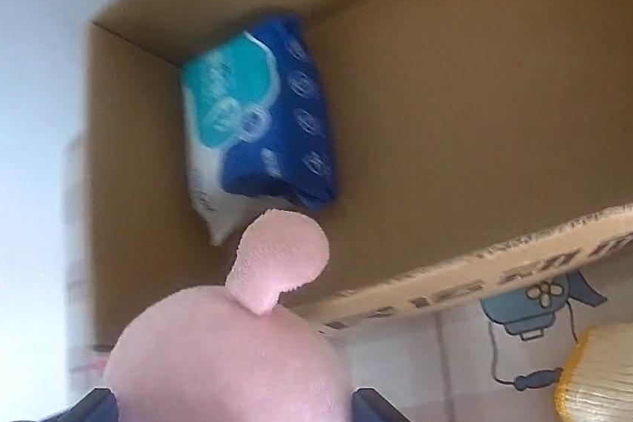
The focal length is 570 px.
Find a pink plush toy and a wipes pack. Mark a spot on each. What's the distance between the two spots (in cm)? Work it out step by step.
Pink plush toy: pixel (218, 375), depth ≈ 12.7 cm
Wipes pack: pixel (259, 146), depth ≈ 30.3 cm
Difference in the image plane ≈ 9.3 cm
Depth difference = 30.3 - 12.7 = 17.6 cm
Total distance = sqrt(difference in the image plane^2 + depth difference^2) = sqrt(9.3^2 + 17.6^2) = 19.9 cm
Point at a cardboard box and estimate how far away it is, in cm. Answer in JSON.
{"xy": [554, 81], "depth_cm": 25.1}
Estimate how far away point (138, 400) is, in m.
0.132
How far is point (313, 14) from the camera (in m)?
0.331
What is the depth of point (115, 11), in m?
0.315
